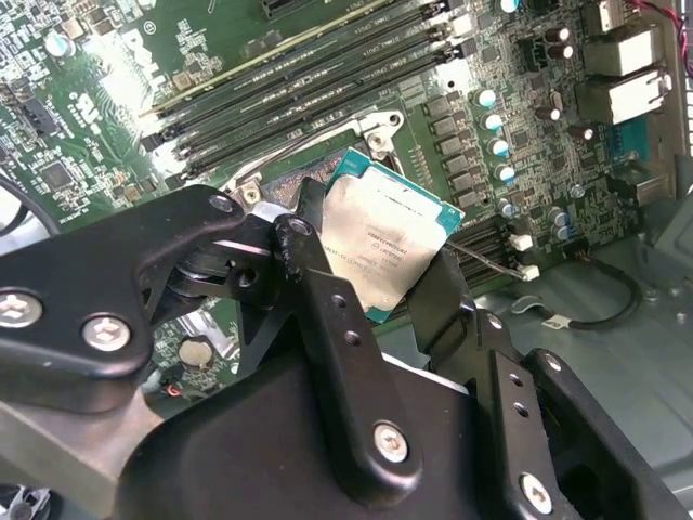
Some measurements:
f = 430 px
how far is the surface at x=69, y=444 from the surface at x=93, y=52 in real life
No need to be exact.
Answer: Roughly 20 cm
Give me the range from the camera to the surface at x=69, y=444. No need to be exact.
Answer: Roughly 6 cm
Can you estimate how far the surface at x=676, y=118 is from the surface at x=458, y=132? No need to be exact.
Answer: Roughly 10 cm
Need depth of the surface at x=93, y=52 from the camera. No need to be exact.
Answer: Roughly 20 cm
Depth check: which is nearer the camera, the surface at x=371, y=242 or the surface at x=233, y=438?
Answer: The surface at x=233, y=438
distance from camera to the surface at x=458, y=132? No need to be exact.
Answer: Roughly 22 cm
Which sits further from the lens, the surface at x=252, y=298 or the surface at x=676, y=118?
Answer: The surface at x=676, y=118
